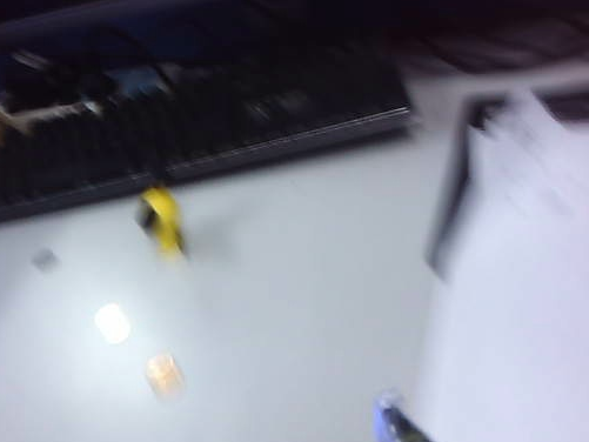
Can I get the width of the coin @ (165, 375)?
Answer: 21 millimeters
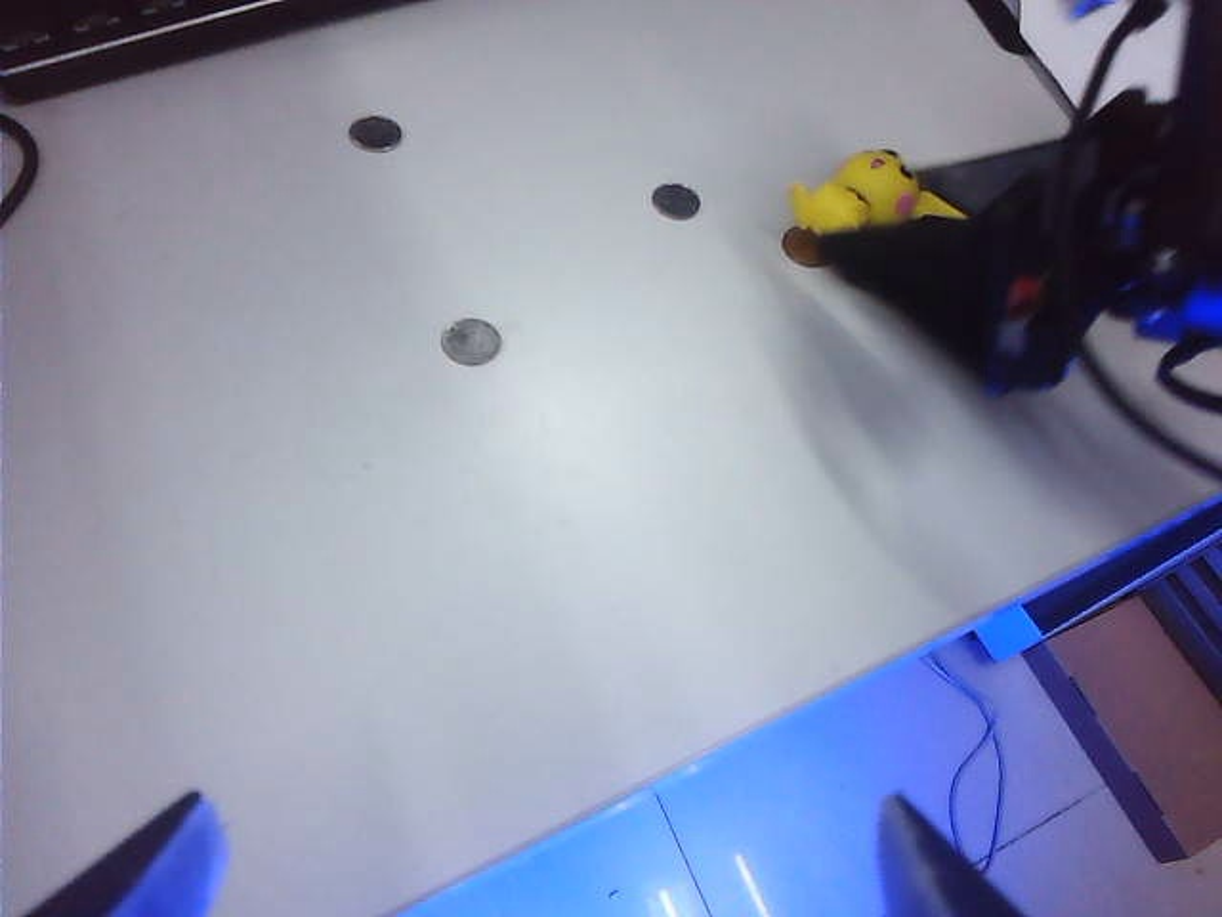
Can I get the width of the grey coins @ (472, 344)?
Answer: 20 millimeters
